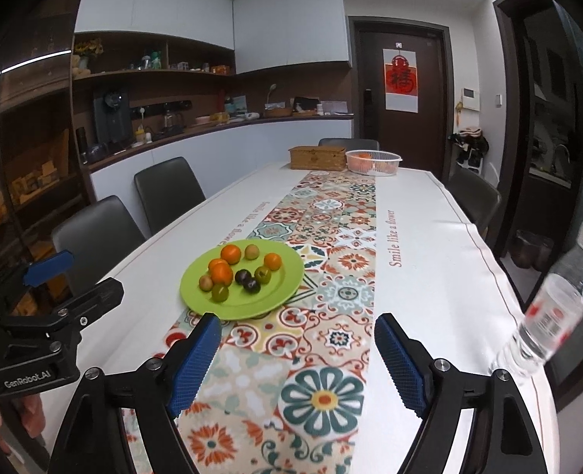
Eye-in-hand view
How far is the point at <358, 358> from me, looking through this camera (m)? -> 0.262
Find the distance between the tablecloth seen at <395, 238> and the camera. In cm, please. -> 50.9
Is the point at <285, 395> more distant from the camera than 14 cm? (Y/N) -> Y
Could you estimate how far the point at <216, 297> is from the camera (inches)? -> 14.0
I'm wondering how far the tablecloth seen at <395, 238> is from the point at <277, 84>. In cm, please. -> 216.3
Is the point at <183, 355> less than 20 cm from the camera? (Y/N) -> Y
